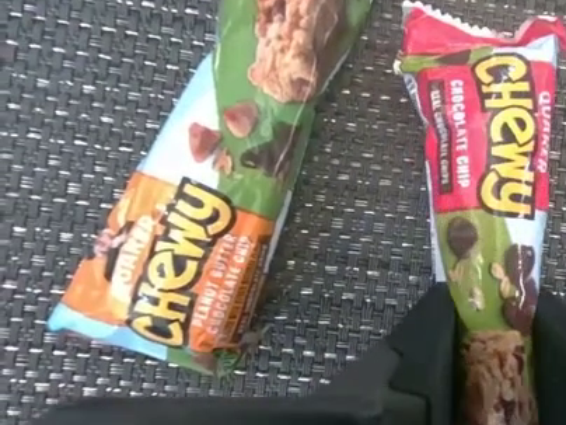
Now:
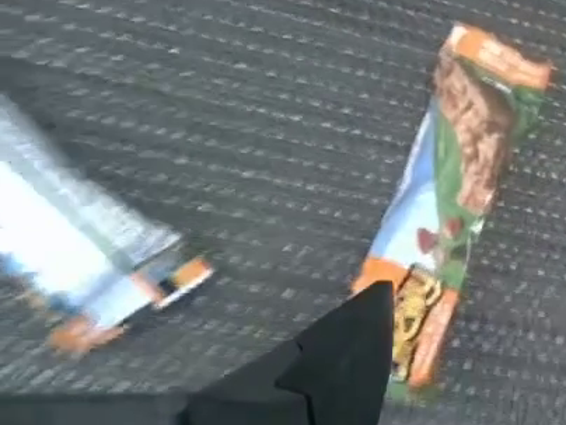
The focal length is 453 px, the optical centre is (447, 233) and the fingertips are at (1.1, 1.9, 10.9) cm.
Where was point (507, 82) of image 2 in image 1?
out of view
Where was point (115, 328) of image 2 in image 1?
out of view
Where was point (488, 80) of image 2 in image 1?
out of view
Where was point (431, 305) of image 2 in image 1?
[217, 236]
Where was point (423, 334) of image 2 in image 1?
[207, 279]
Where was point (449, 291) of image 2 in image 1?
[244, 214]
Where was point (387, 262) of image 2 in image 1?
[148, 176]
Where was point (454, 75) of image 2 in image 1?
out of view
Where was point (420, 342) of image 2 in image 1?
[203, 291]
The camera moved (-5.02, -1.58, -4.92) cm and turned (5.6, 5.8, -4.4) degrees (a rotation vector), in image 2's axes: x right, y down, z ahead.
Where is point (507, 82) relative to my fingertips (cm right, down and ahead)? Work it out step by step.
Same point in image 1: out of view, so can't triangulate
Depth ≈ 15.6 cm
Right of the camera = (x − centre x) × depth / focal length = (507 − 447) × 15.6 / 453 = 2.1 cm
Down from the camera = (y − centre y) × depth / focal length = (82 − 233) × 15.6 / 453 = -5.2 cm
Offset = (right, down, depth) − fingertips = (2.1, -5.2, 15.6) − (1.1, 1.9, 10.9) = (1.0, -7.1, 4.7) cm
Would the fingertips close on that exact spot? no
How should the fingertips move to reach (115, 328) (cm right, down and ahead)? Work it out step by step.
Same point in image 1: out of view, so can't triangulate
Depth ≈ 12.6 cm
Right of the camera ≈ -9.4 cm
Down from the camera ≈ 2.7 cm
Offset = (right, down, depth) − fingertips = (-9.4, 2.7, 12.6) − (1.1, 1.9, 10.9) = (-10.5, 0.8, 1.7) cm
Would the fingertips close on that exact spot? no
